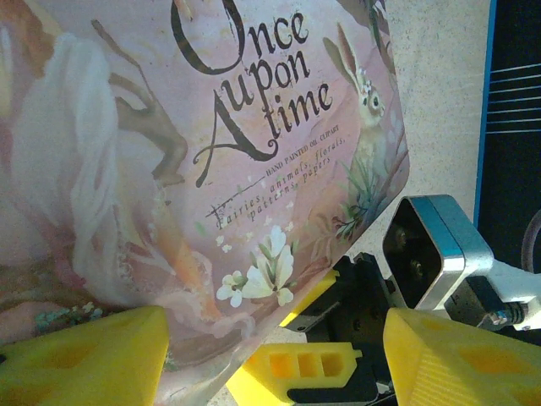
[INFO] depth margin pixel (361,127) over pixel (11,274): 0.081 metres.
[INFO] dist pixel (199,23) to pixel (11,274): 0.082 metres.
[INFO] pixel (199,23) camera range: 0.097 metres.
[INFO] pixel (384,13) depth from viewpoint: 0.160 metres.
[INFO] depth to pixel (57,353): 0.067 metres.
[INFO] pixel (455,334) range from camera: 0.072 metres.
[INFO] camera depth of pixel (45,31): 0.071 metres.
